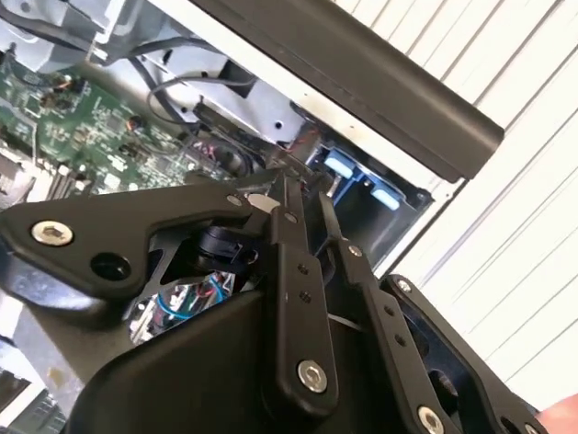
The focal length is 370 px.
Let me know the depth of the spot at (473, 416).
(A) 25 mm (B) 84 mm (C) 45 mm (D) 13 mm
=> (B) 84 mm
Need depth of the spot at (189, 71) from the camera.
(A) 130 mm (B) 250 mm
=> (B) 250 mm
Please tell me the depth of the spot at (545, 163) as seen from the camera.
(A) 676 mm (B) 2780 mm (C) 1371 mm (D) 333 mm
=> (D) 333 mm
